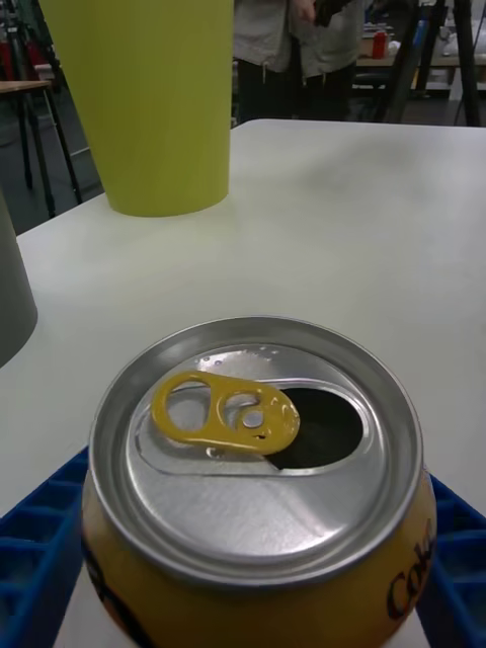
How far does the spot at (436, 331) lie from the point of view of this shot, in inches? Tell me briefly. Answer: In camera coordinates, the spot at (436, 331) has a depth of 11.0in.
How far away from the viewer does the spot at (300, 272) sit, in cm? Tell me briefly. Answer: The range from the camera to the spot at (300, 272) is 35.3cm.
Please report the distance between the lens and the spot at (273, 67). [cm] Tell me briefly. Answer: The depth of the spot at (273, 67) is 147.4cm.
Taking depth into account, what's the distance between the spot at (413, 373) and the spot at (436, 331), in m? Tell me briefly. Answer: The distance from the spot at (413, 373) to the spot at (436, 331) is 0.051m.
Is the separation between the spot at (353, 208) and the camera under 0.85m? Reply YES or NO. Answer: YES.
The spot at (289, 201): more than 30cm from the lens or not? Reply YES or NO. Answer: YES.
